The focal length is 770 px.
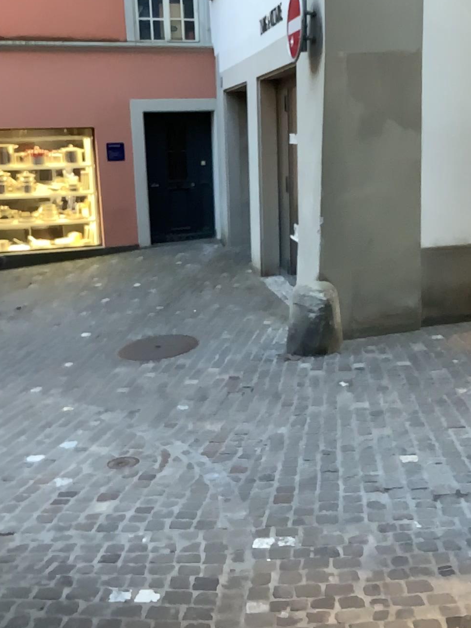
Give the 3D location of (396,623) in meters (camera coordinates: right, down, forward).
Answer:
(0.52, 1.01, 2.54)

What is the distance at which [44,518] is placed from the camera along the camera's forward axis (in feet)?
11.6

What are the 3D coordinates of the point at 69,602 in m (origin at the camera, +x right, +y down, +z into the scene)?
(-0.58, 1.01, 2.76)

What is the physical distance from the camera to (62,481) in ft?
13.1

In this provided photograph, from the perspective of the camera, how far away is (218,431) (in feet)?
15.3

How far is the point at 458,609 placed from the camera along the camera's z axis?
2593 mm

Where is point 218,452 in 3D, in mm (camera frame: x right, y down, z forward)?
(-93, 772, 4331)

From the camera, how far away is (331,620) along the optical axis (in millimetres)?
2594

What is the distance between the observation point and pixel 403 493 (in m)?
3.63

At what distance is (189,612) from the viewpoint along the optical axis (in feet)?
8.81

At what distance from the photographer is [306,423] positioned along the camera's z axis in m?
4.68

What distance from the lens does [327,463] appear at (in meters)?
4.07
